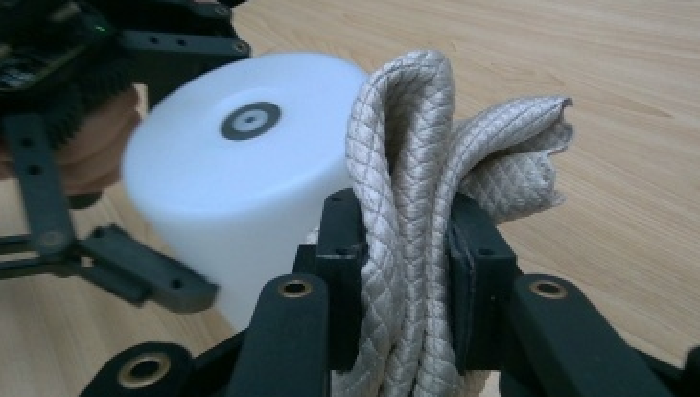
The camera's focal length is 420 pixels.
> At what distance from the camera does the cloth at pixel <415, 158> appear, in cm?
Approx. 8.4 cm.
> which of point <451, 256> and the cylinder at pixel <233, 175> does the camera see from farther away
The cylinder at pixel <233, 175>.
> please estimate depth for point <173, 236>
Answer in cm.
Approx. 11.0 cm.
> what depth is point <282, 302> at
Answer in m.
Approx. 0.065 m.
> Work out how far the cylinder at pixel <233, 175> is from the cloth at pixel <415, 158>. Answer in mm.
Approx. 48 mm.
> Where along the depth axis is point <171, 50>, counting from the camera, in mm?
Approx. 159 mm.
